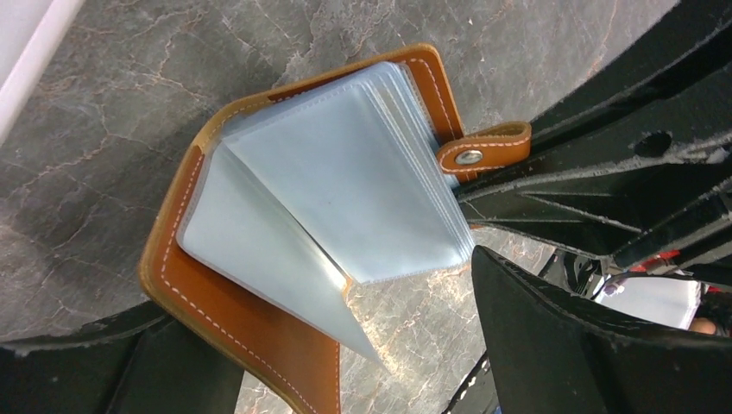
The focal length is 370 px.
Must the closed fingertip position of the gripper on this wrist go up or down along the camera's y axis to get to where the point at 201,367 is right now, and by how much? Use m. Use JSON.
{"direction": "down", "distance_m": 0.021}

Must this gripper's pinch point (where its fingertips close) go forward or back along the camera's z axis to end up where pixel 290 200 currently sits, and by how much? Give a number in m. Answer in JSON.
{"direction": "back", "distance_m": 0.023}

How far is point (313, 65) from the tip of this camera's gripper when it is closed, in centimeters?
8.5

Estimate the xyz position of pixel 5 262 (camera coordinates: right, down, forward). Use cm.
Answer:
(-11.1, 1.6, 11.2)

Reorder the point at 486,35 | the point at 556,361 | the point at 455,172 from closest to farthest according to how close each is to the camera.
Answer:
the point at 556,361 → the point at 455,172 → the point at 486,35

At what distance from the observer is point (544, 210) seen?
15.5 cm

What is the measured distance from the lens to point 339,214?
0.14 m

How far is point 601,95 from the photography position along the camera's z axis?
122 mm

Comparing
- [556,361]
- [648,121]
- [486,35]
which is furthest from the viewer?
[486,35]

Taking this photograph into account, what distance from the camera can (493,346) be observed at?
4.79 inches

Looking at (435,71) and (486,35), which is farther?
(486,35)

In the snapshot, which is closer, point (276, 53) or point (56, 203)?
point (56, 203)

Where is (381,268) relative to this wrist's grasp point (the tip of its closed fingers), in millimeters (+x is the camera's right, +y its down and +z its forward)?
(6, 7, 7)

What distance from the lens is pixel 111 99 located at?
0.12 meters

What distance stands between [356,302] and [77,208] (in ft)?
0.42

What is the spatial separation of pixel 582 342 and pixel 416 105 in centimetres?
7.6

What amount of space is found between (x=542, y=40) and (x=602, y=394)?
0.27 meters

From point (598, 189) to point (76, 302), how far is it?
7.49 inches

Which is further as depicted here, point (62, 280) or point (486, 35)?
point (486, 35)

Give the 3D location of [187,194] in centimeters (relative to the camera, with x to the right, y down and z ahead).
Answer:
(-4.6, -0.3, 9.3)

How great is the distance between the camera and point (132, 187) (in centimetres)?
12.8

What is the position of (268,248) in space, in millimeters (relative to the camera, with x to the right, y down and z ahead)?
(-32, 12, 114)

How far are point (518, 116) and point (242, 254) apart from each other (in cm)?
22.7

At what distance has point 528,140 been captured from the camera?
0.13 meters

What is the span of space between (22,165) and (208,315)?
0.08 m

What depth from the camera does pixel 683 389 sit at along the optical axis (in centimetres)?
5.1

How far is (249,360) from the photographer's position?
3.60 inches
